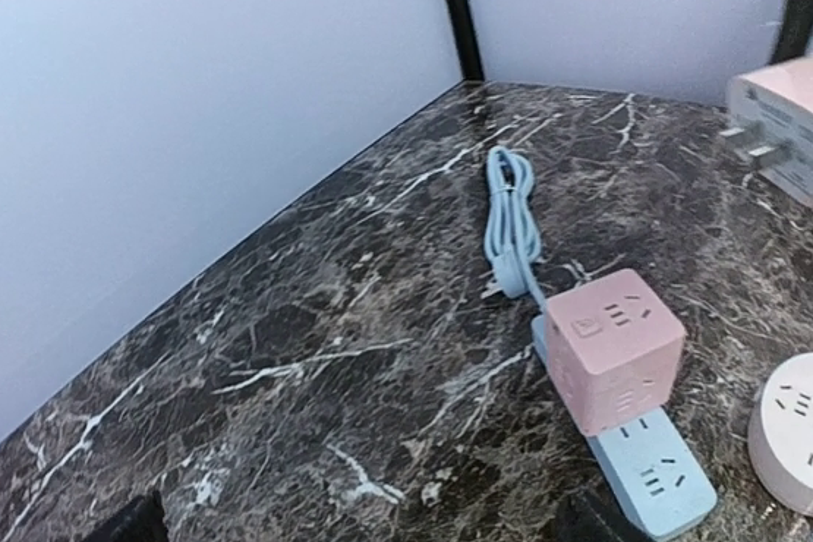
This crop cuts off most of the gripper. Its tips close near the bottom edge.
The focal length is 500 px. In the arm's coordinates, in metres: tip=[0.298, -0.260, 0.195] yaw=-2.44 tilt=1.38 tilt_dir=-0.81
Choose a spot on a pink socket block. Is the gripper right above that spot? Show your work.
Pink socket block: pixel (617, 339)
Going straight down, the gripper lands: below the image
Gap right in the image ~ 0.103 m
Gap up in the image ~ 0.117 m
Image right, in the arm's axes = (cos(yaw), sin(yaw)) = (cos(-2.44), sin(-2.44)) = (-0.764, -0.645)
Image up, in the arm's axes = (-sin(yaw), cos(yaw)) = (0.645, -0.764)
Move = gap right * image right + gap up * image up = 0.103 * (-0.764, -0.645) + 0.117 * (0.645, -0.764) = (-0.003, -0.156) m
Goal = tip + move = (0.298, -0.260) + (-0.003, -0.156) = (0.295, -0.416) m
Length of the move = sqrt((-0.003)**2 + (-0.156)**2) = 0.156 m
Lined up (within 0.02 m)? 0.156 >= 0.02, so no
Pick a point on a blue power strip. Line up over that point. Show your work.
Blue power strip: pixel (665, 494)
Going straight down, the gripper lands: below the image
Gap right in the image ~ 0.115 m
Gap up in the image ~ 0.054 m
Image right, in the arm's axes = (cos(yaw), sin(yaw)) = (cos(-2.44), sin(-2.44)) = (-0.764, -0.645)
Image up, in the arm's axes = (-sin(yaw), cos(yaw)) = (0.645, -0.764)
Move = gap right * image right + gap up * image up = 0.115 * (-0.764, -0.645) + 0.054 * (0.645, -0.764) = (-0.053, -0.115) m
Goal = tip + move = (0.298, -0.260) + (-0.053, -0.115) = (0.245, -0.375) m
Length of the move = sqrt((-0.053)**2 + (-0.115)**2) = 0.127 m
Lined up to begin with (within 0.02 m)? 0.127 >= 0.02, so no
